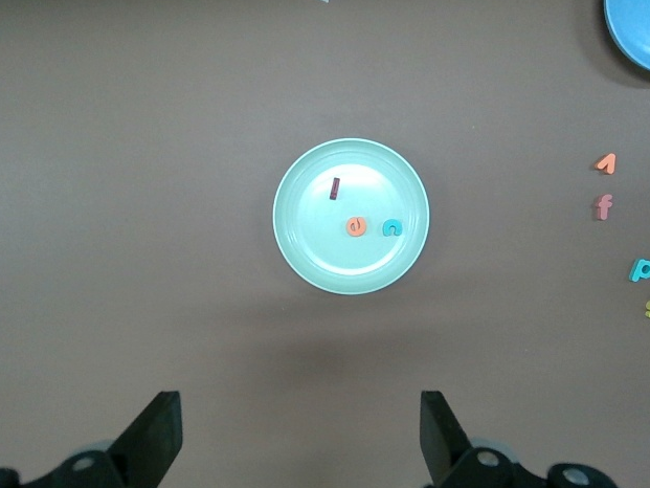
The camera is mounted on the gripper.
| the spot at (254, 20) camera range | 20.3 in |
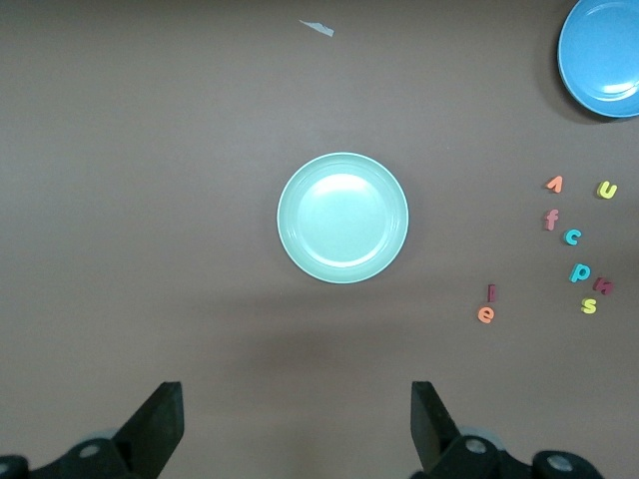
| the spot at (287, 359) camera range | 24.8 in |
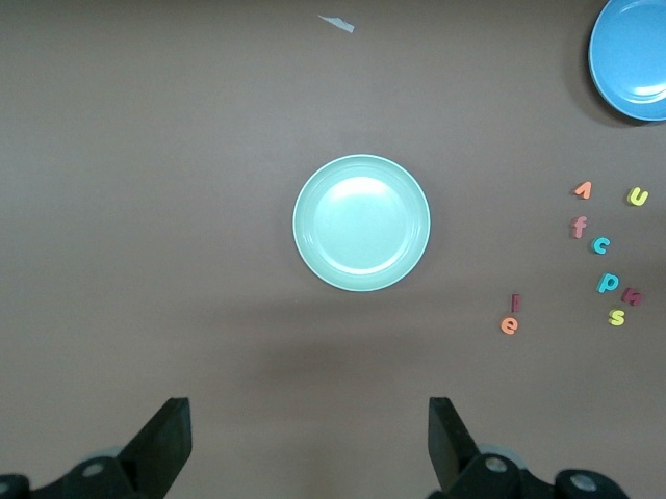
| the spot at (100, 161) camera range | 23.2 in |
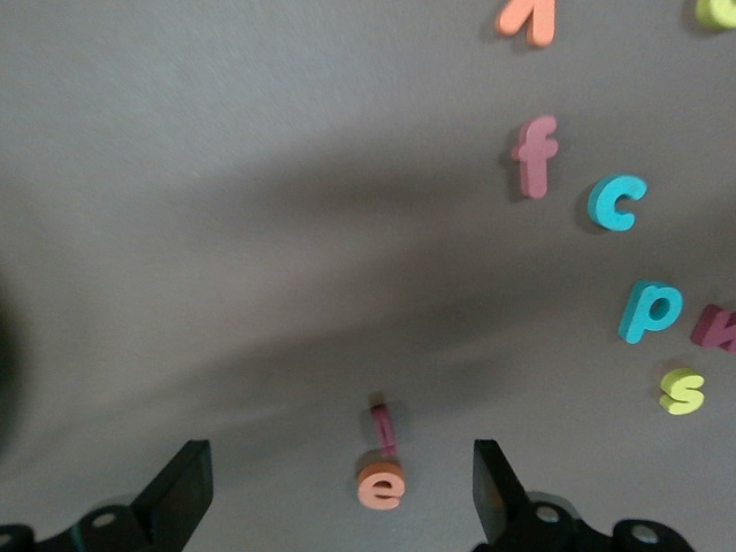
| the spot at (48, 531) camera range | 9.0 in |
